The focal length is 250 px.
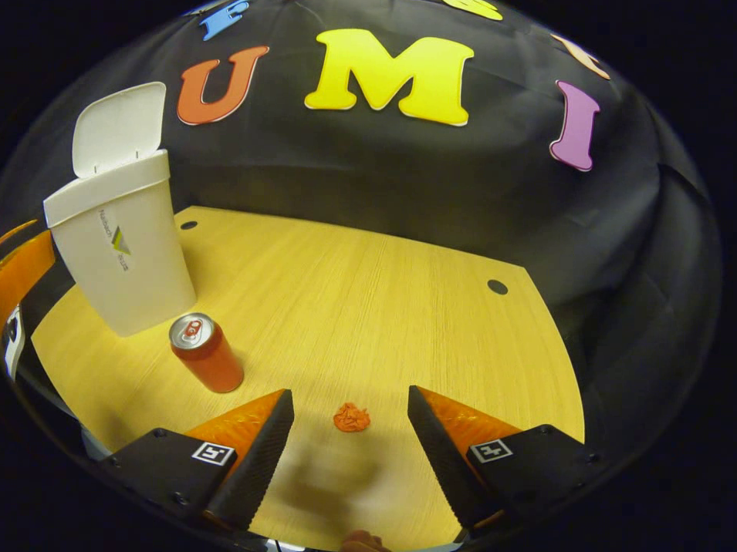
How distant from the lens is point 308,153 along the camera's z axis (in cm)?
52.3

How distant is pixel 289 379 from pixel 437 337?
241 mm

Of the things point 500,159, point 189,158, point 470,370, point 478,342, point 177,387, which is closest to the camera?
point 177,387

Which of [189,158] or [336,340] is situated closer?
[336,340]

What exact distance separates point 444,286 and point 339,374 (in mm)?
314

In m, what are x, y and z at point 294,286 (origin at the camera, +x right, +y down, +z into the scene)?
(-0.136, 0.021, 0.446)

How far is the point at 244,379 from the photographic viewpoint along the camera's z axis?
0.889 ft

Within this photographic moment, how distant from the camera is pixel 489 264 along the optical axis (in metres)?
0.631

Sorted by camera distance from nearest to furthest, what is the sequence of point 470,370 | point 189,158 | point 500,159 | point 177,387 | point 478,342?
point 177,387 → point 470,370 → point 478,342 → point 500,159 → point 189,158

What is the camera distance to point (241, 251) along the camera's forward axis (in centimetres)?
52.1

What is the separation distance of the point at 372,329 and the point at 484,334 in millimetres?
206

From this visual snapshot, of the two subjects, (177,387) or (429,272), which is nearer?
(177,387)

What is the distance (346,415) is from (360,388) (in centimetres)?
5.2

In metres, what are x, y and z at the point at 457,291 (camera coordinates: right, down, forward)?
(0.188, 0.037, 0.503)

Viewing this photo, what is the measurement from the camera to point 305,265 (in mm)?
508

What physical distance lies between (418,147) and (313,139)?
243mm

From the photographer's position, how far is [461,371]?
0.331m

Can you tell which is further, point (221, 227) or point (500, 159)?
point (221, 227)

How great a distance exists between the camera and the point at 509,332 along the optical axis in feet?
1.361

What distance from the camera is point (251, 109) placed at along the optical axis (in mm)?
441

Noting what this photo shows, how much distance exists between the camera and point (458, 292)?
501 mm

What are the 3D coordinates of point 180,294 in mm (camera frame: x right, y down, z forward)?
(-308, 31, 325)

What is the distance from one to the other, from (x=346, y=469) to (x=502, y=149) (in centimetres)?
70.0
